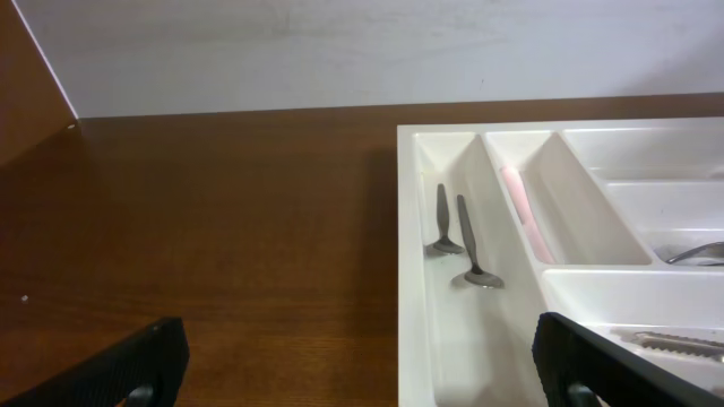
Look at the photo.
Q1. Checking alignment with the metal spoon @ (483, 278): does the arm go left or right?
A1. Right, I think.

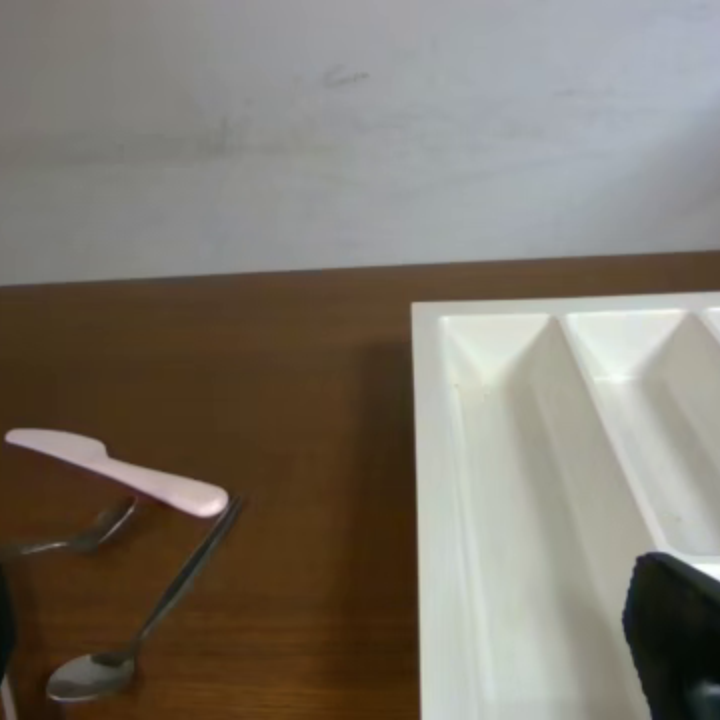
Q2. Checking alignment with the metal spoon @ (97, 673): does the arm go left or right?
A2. Left, I think.

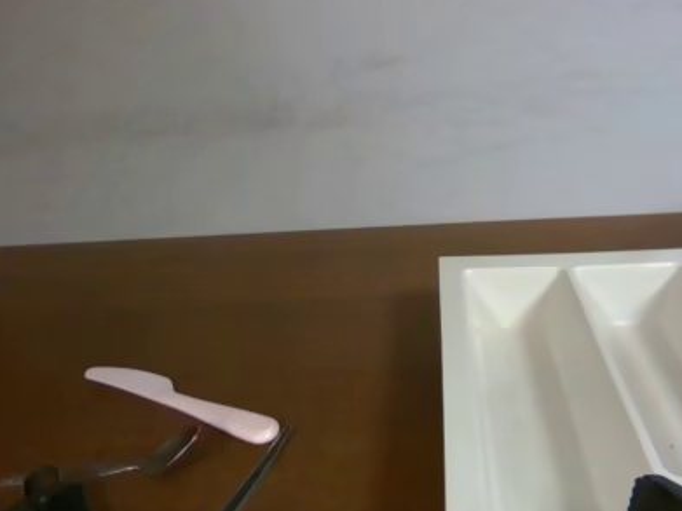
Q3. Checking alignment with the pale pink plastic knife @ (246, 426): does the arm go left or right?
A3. Left, I think.

